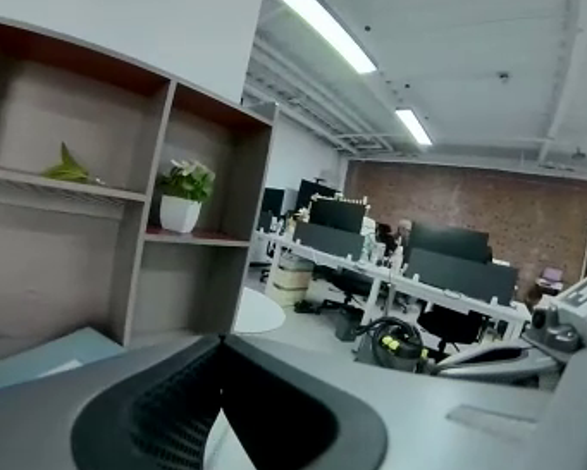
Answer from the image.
The camera's distance to pixel <307, 131> comes out to 15.4 ft.
The camera's distance to pixel <407, 248> comes out to 7.3 ft.
The camera's distance to pixel <16, 284> comes out to 1.0 ft.
The camera's distance to pixel <135, 152> comes out to 1.4 ft.
The camera's distance to pixel <420, 128> comes out to 11.2 ft.
The camera's distance to pixel <126, 135> comes out to 1.4 ft.
